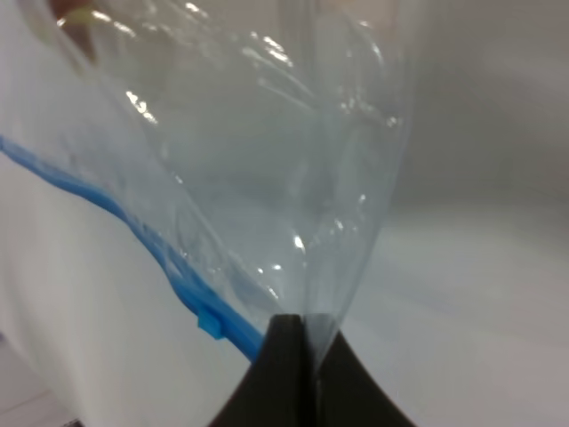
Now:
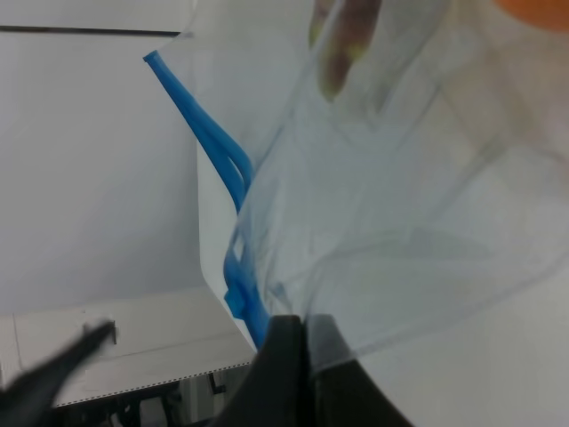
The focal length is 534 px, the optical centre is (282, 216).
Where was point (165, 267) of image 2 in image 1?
out of view
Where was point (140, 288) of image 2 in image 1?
out of view
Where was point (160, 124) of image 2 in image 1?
out of view
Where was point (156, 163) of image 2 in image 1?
out of view
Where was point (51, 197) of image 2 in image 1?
out of view
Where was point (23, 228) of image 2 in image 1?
out of view
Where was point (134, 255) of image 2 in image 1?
out of view
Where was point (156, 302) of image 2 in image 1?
out of view
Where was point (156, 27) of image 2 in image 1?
out of view
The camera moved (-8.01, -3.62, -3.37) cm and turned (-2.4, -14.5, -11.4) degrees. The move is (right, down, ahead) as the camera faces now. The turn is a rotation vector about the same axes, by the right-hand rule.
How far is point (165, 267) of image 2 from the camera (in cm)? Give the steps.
Match in image 1: out of view, so can't triangulate
Depth by eye ≈ 91.0 cm
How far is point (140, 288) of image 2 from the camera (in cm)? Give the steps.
Match in image 1: out of view, so can't triangulate
Depth by eye ≈ 91.6 cm
